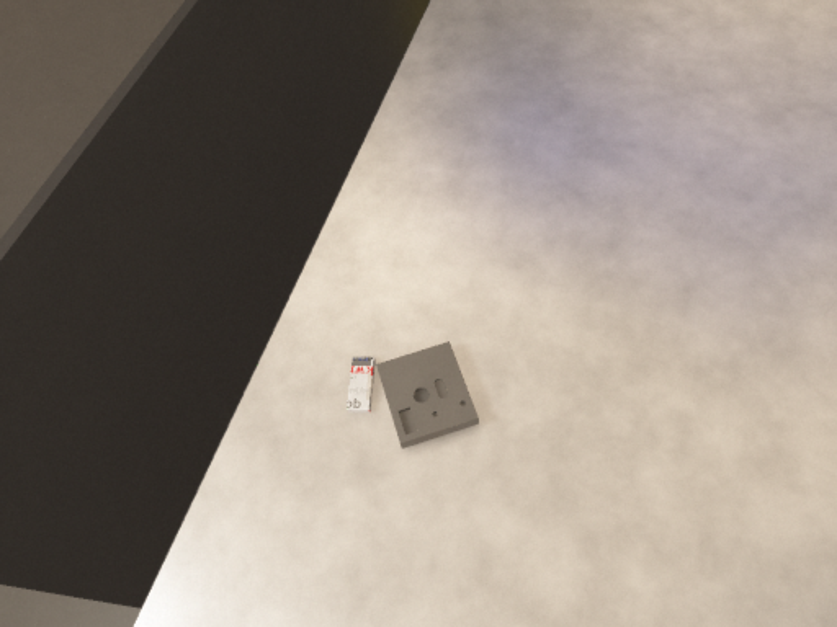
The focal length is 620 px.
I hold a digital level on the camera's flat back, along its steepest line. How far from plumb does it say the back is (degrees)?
~60 degrees
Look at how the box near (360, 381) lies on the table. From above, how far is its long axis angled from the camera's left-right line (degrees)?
~87 degrees
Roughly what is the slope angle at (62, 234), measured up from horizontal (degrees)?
~90 degrees
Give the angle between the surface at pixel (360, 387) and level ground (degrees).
~0 degrees
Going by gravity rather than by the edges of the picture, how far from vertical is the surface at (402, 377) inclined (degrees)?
~90 degrees
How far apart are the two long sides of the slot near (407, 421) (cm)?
~1.4 cm
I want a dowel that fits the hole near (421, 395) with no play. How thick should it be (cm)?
~1.8 cm
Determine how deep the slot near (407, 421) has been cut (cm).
~0.7 cm
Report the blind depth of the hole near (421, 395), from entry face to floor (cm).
~0.8 cm
